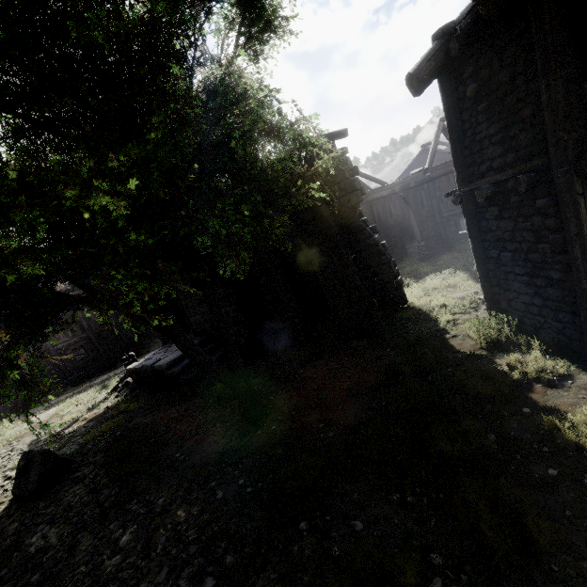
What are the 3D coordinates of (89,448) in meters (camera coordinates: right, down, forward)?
(-5.91, 4.50, 8.76)

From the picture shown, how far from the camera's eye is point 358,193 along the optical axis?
907cm

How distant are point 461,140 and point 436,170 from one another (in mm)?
14514

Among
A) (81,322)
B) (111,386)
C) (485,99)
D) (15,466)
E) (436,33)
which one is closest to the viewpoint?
(485,99)

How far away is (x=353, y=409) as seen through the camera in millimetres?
6674

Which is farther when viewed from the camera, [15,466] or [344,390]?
[15,466]

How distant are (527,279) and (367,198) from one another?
1842 cm

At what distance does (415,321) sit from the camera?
34.4 ft

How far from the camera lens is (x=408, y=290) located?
51.0 ft

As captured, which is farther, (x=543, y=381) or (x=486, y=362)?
(x=486, y=362)

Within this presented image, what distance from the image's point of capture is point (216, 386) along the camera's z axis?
10.5 m

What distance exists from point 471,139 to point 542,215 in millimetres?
2369

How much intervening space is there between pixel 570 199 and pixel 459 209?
16.4 m

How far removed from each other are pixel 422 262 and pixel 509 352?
13709mm

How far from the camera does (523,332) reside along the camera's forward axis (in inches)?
276

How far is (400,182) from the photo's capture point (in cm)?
2146

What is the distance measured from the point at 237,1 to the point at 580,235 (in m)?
6.46

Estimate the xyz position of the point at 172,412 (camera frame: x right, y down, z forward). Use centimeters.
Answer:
(-381, 376, 952)

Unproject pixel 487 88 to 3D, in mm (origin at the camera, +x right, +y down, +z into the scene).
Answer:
(3809, -4007, 5881)

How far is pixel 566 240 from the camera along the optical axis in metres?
5.19

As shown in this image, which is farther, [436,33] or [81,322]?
[81,322]

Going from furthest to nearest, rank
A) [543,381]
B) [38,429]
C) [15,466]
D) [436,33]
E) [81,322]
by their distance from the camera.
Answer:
[81,322], [38,429], [15,466], [436,33], [543,381]

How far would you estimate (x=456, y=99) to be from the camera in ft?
22.1
